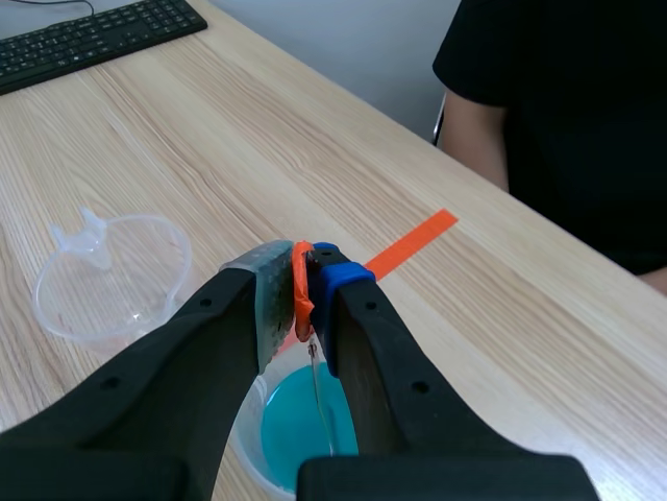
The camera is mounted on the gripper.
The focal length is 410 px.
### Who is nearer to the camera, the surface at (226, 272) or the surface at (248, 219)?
The surface at (226, 272)

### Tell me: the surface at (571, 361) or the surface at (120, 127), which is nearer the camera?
The surface at (571, 361)

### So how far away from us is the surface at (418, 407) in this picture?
0.061 m

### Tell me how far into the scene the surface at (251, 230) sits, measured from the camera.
0.380 m

